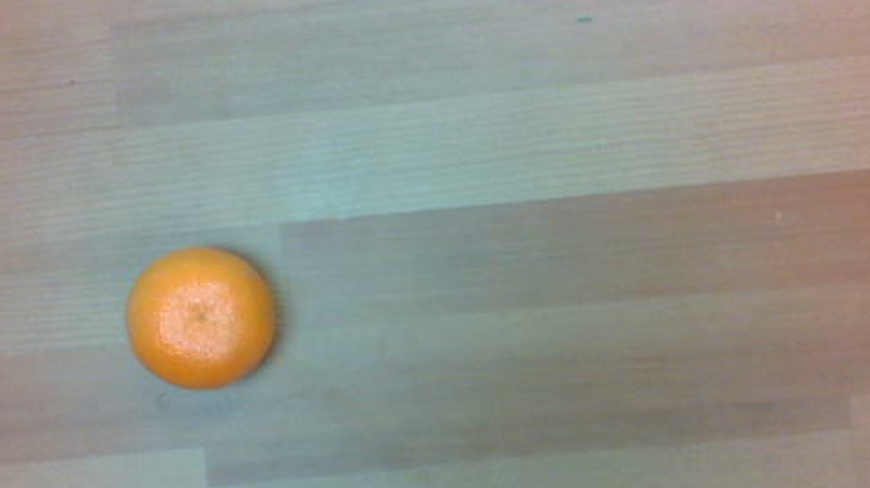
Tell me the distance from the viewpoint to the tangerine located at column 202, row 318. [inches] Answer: 15.7
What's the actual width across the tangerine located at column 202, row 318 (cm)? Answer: 5.5
